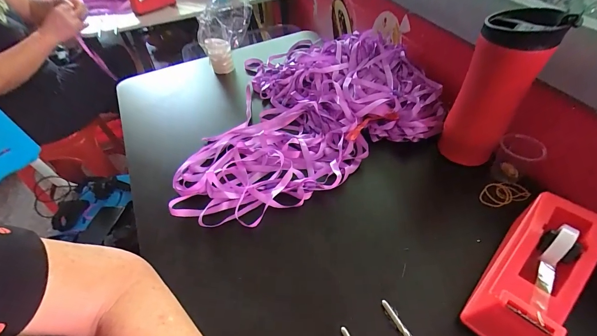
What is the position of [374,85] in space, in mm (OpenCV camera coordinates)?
(129, -141, 487)

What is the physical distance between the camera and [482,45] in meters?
0.325

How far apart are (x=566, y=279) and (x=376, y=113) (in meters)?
0.292

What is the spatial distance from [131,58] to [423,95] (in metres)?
1.255

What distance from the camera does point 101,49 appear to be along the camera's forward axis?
44.28 inches

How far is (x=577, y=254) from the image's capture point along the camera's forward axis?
25.1 cm

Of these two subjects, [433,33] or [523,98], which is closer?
[523,98]

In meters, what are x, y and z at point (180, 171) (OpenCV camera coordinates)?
(-0.173, 0.005, 0.420)

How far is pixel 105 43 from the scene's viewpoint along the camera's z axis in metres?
1.162

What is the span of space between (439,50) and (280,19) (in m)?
1.285

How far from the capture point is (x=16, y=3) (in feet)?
3.531

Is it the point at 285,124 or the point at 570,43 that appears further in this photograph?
the point at 285,124

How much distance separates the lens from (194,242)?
370mm

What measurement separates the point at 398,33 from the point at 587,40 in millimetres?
383

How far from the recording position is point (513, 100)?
34.8 centimetres

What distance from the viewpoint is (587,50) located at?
314mm

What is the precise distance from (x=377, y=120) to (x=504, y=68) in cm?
17.5

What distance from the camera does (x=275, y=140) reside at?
470mm

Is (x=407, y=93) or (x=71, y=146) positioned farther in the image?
(x=71, y=146)

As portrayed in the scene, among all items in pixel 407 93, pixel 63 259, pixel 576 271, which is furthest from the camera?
pixel 407 93

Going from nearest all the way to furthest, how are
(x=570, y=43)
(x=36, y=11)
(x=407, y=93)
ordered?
(x=570, y=43) < (x=407, y=93) < (x=36, y=11)

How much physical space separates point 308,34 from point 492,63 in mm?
547

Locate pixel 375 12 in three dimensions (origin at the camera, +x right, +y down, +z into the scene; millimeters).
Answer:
(202, -410, 757)
